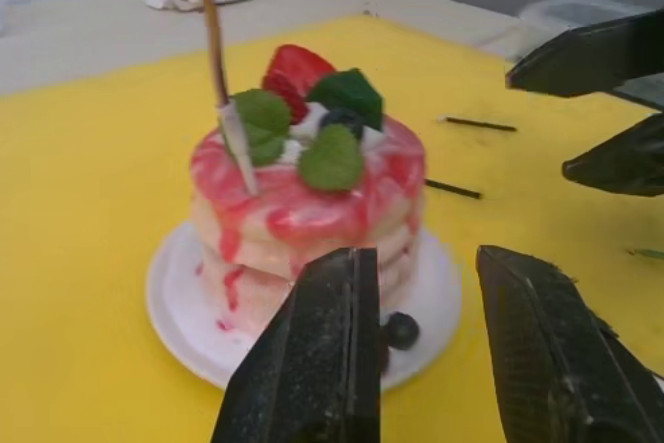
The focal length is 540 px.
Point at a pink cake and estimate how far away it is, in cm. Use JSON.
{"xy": [263, 237], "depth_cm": 15.9}
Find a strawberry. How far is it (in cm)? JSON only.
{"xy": [275, 82], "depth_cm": 16.8}
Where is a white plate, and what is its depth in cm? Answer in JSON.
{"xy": [212, 352], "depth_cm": 17.3}
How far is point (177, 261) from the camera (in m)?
0.21
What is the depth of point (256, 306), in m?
0.17
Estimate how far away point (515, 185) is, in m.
0.30
